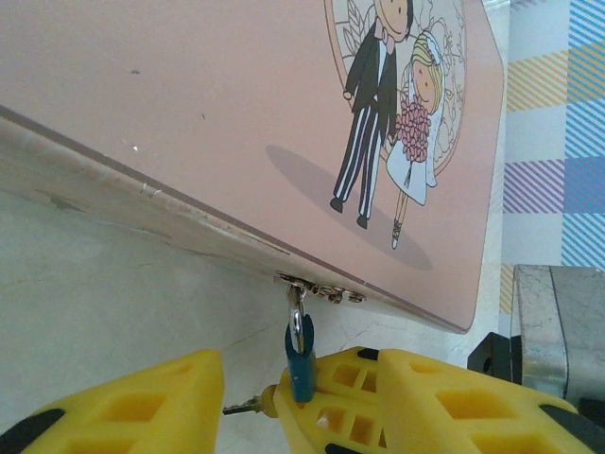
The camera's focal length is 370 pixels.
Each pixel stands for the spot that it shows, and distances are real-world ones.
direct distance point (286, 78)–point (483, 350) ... 5.7 in
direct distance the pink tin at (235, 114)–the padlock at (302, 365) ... 4.0 in
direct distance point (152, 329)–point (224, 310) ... 1.5 in
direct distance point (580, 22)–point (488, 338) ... 26.2 in
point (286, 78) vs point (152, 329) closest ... Point (286, 78)
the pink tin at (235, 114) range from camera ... 3.1 in
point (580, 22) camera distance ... 22.9 in
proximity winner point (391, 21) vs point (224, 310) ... Point (391, 21)
